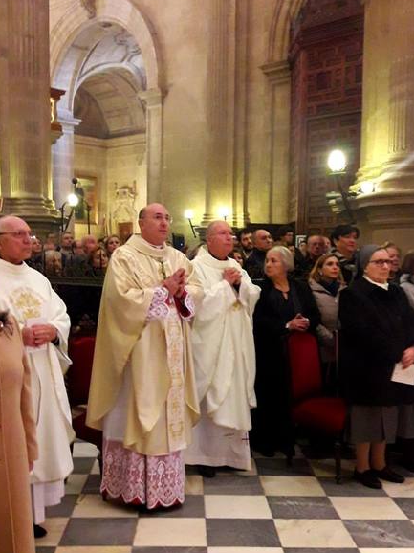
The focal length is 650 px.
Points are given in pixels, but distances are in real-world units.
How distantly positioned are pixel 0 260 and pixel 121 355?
1.07 meters

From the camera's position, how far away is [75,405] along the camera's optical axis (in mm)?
5449

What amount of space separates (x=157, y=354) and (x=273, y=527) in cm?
132

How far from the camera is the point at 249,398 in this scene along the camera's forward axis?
5.11 metres

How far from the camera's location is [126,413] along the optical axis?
14.2 ft

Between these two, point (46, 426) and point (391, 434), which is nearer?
point (46, 426)

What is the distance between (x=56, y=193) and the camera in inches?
835

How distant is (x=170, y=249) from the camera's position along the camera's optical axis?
467 cm

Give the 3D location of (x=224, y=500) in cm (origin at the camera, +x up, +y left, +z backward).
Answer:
(-155, -12, -450)

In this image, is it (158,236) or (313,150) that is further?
(313,150)

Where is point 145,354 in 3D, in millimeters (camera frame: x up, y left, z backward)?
(-518, 407, -4321)

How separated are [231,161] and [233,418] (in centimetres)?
1105

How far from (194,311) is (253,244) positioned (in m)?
4.66

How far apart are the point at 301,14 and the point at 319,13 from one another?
42 cm

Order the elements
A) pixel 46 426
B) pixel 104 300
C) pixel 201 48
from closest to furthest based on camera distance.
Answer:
1. pixel 46 426
2. pixel 104 300
3. pixel 201 48

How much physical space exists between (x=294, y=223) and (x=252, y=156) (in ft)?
6.68

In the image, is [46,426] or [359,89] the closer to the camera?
[46,426]

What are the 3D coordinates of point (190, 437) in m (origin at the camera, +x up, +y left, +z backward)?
(-1.13, 0.11, -4.57)

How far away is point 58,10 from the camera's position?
2040cm

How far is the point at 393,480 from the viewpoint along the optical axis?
16.1 feet

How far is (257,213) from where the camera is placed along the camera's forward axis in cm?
1540

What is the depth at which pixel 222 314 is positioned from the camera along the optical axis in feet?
16.6

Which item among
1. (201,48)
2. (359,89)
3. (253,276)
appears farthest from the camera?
(201,48)
